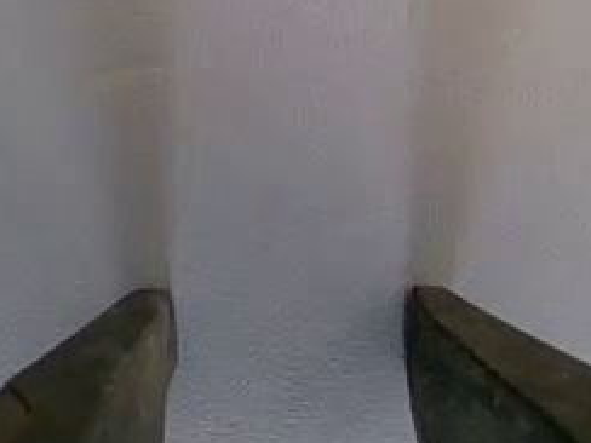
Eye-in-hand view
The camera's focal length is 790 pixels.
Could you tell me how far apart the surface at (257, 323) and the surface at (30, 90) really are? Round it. Just about 0.04 metres.
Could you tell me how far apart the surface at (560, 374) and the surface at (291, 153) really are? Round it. Just about 0.04 metres.
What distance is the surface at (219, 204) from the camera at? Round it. I'd say 0.09 metres.
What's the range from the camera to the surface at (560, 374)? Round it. The depth is 0.08 metres.
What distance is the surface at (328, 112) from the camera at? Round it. Estimated at 0.09 metres.
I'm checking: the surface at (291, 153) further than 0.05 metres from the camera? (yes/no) yes
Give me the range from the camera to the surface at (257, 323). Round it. 0.10 metres or so.
